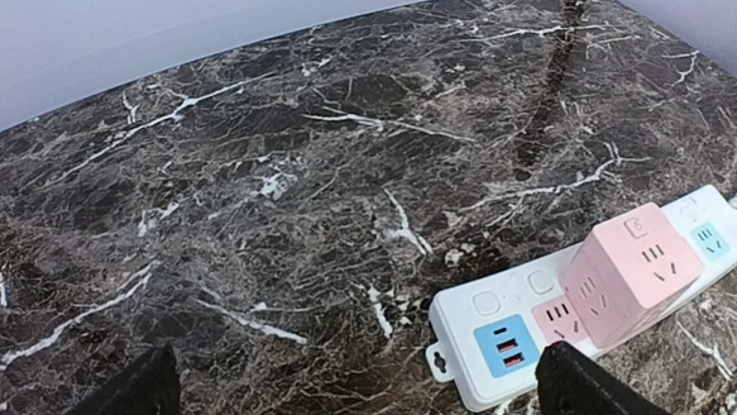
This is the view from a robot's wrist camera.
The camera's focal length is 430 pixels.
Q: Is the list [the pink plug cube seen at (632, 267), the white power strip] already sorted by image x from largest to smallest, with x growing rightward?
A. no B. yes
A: B
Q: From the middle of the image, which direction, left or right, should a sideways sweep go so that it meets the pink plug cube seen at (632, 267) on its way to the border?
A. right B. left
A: A
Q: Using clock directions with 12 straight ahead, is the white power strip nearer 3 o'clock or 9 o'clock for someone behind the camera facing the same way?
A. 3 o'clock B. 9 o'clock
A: A
